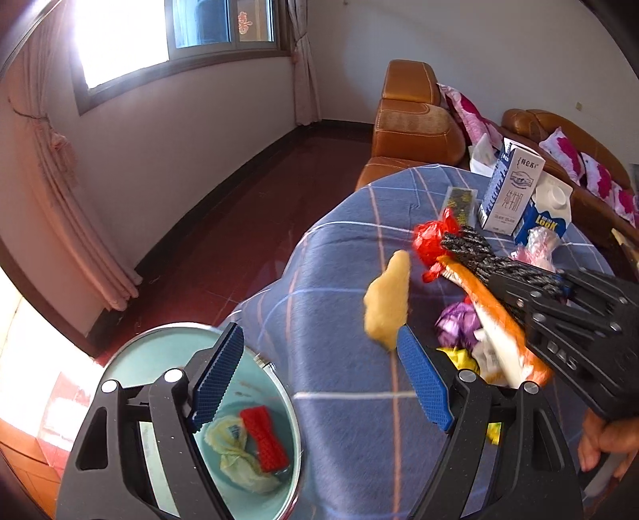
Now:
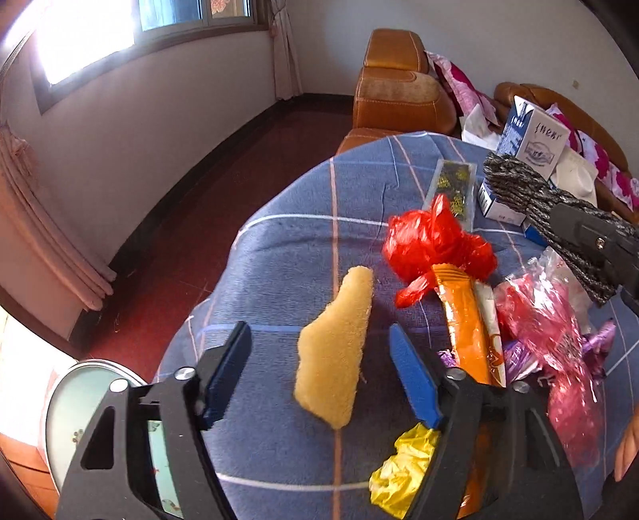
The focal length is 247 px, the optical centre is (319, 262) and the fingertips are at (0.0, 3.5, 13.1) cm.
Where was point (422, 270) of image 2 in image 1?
[439, 258]
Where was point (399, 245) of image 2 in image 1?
[424, 239]
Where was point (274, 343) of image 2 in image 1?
[347, 298]
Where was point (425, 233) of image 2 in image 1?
[440, 232]
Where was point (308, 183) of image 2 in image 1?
[356, 201]
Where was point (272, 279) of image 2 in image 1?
[342, 260]
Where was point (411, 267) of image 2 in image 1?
[431, 255]
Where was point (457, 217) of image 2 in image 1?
[462, 227]
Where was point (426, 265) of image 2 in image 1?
[441, 253]
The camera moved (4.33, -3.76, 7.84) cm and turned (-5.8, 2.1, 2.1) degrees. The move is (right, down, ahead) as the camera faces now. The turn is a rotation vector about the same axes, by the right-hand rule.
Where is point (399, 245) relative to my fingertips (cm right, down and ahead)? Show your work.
In image 1: (424, 239)
Lens distortion: small
Without the rotation = (424, 239) rotated by (5.8, -2.1, -2.1) degrees = (414, 210)
Shift in y = 210 − 245 = -35 px
Pixels from centre = 210 − 262 = -52 px
Depth = (focal length × move down − pixels from centre × move ahead) ÷ shift = (247 × (-3.76) − (-52) × 7.84) ÷ (-35) = (-928.72 − (-407.68)) ÷ (-35) = -521.04 ÷ (-35) = 14.9 cm
Right of the camera ≈ 5.0 cm
Down from the camera ≈ -1.1 cm
From the fingertips = (right, down, depth) − fingertips = (5.0, -1.1, 14.9) − (0.0, 3.5, 13.1) = (5.0, -4.6, 1.8) cm
Would closing now pinch that exact spot? no
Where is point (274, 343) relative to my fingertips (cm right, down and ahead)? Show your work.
In image 1: (347, 298)
Lens distortion: small
Without the rotation = (347, 298) rotated by (5.8, -2.1, -2.1) degrees = (338, 272)
Shift in y = 272 − 343 = -71 px
Pixels from centre = 272 − 262 = 10 px
Depth = (focal length × move down − pixels from centre × move ahead) ÷ shift = (247 × (-3.76) − 10 × 7.84) ÷ (-71) = (-928.72 − 78.4) ÷ (-71) = -1007.12 ÷ (-71) = 14.2 cm
Right of the camera ≈ -2.7 cm
Down from the camera ≈ 4.8 cm
From the fingertips = (right, down, depth) − fingertips = (-2.7, 4.8, 14.2) − (0.0, 3.5, 13.1) = (-2.7, 1.3, 1.1) cm
Would closing now pinch that exact spot? maybe
